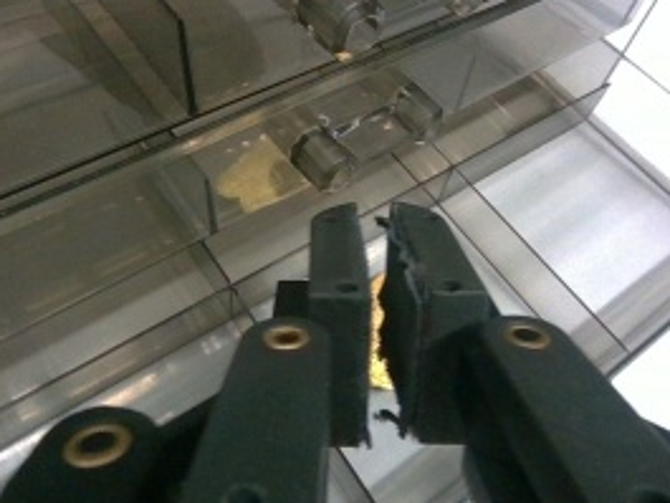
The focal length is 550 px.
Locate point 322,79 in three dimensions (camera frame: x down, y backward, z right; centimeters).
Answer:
(-3.2, -10.0, -0.2)

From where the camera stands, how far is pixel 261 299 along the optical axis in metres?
0.150

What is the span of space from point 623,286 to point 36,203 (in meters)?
0.156

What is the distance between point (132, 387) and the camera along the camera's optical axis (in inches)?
5.34

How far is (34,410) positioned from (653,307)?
0.167 m

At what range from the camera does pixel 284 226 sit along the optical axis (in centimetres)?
15.6

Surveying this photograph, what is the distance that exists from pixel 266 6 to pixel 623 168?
154mm

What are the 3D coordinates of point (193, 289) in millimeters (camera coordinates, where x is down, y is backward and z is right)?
(10, -144, -37)

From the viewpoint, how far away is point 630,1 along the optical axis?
157mm

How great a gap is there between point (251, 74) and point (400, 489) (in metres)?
0.096

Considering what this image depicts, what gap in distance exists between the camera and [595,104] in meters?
0.188

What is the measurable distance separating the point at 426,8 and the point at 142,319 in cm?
9.8

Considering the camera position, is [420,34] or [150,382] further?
[150,382]

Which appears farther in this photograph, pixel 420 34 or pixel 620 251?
pixel 620 251

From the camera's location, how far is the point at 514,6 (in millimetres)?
120

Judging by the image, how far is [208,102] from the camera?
87mm

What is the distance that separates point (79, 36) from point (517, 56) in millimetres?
108

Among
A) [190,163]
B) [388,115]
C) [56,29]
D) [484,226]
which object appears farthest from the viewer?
[484,226]

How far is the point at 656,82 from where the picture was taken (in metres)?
0.218

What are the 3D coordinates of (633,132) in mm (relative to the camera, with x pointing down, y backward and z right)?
(-44, -201, 109)

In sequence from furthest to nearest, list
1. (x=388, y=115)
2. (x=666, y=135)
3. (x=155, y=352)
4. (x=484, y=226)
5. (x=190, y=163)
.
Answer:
(x=666, y=135) → (x=484, y=226) → (x=155, y=352) → (x=388, y=115) → (x=190, y=163)

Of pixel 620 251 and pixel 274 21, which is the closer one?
pixel 274 21

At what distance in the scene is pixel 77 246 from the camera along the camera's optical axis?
0.092 m
